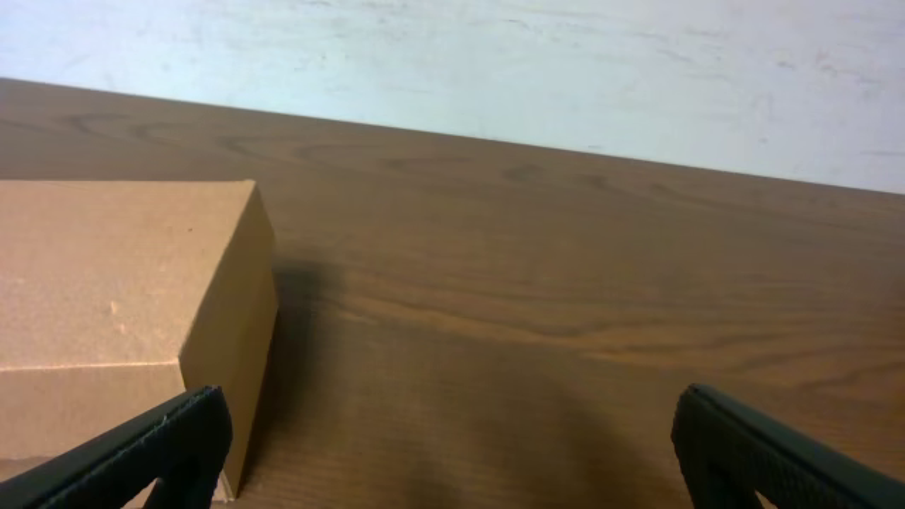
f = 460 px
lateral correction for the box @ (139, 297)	Left.
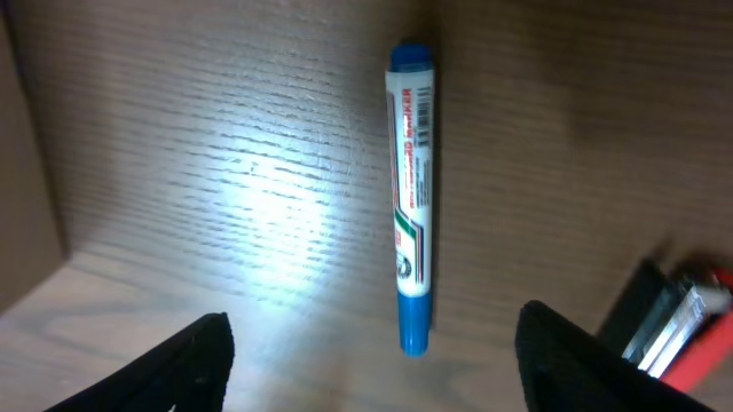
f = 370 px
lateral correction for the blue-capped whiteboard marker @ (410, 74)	Right.
